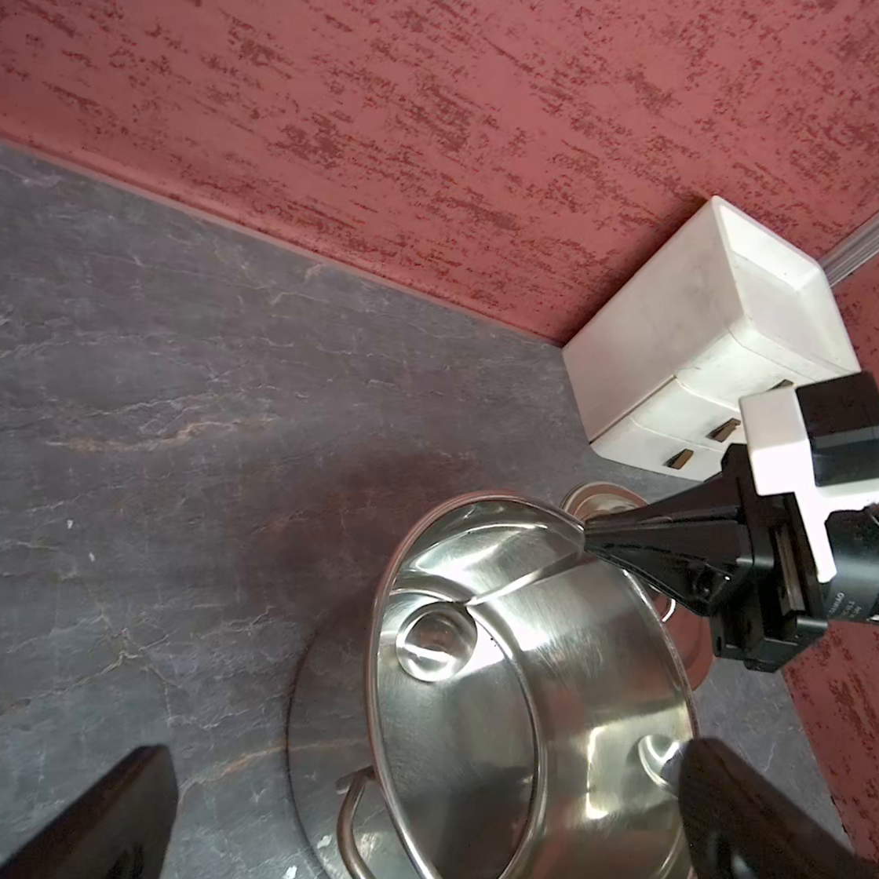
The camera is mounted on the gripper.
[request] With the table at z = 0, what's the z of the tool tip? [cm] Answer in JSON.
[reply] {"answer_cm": 33.8}
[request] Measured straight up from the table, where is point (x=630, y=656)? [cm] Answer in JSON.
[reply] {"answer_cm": 12.8}
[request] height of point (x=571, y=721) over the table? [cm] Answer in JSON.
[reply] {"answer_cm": 4.2}
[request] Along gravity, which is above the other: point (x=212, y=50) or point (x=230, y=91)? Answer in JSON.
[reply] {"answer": "point (x=212, y=50)"}
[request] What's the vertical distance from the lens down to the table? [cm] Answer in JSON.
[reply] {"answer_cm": 43.1}
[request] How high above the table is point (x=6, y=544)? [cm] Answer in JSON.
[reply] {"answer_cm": 0.0}
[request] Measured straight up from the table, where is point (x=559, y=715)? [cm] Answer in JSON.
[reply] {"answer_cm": 3.1}
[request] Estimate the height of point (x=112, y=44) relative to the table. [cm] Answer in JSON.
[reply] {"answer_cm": 11.2}
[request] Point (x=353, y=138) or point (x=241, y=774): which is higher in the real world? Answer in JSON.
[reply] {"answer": "point (x=353, y=138)"}
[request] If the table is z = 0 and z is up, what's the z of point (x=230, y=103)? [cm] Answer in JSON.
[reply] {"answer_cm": 10.8}
